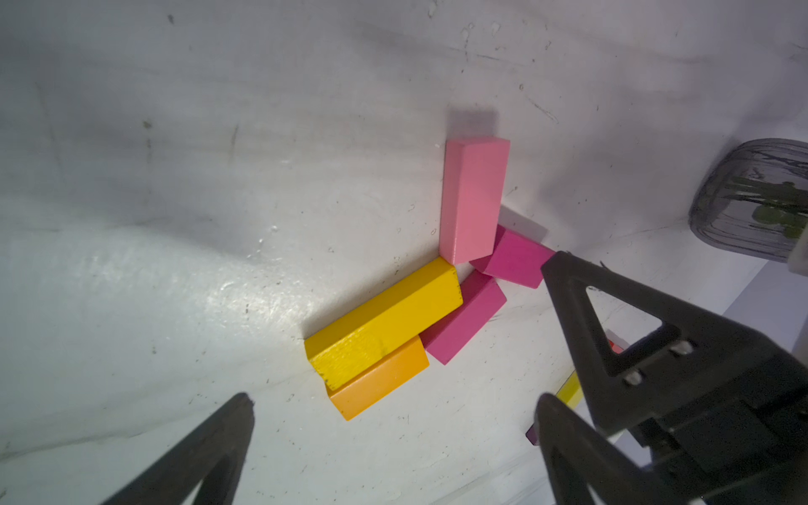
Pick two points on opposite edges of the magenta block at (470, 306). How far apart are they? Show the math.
Actual span ≈ 5.9 cm
Edges: (429, 352), (495, 280)
Apparent span = √((495 - 429)² + (352 - 280)²) = 98 px
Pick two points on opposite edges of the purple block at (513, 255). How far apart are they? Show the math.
Actual span ≈ 2.8 cm
Edges: (502, 279), (523, 236)
Apparent span = √((523 - 502)² + (279 - 236)²) = 48 px
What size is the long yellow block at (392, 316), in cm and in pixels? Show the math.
Actual span ≈ 8.8 cm
Edges: (315, 368), (456, 274)
Apparent span = √((456 - 315)² + (368 - 274)²) = 169 px
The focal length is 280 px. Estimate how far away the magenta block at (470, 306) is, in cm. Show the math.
Depth = focal length × actual span / apparent span = 280 × 5.9 / 98 = 16.9 cm
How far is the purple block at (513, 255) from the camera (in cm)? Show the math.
Depth = focal length × actual span / apparent span = 280 × 2.8 / 48 = 16.3 cm
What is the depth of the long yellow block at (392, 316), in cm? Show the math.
Depth = focal length × actual span / apparent span = 280 × 8.8 / 169 = 14.6 cm
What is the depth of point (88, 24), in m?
0.08
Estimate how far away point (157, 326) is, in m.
0.12
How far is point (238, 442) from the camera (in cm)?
8.7
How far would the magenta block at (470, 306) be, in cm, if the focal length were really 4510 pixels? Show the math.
Depth = focal length × actual span / apparent span = 4510 × 5.9 / 98 = 271.5 cm
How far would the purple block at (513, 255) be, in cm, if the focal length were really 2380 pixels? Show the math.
Depth = focal length × actual span / apparent span = 2380 × 2.8 / 48 = 138.8 cm
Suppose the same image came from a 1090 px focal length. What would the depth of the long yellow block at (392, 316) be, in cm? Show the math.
Depth = focal length × actual span / apparent span = 1090 × 8.8 / 169 = 56.8 cm
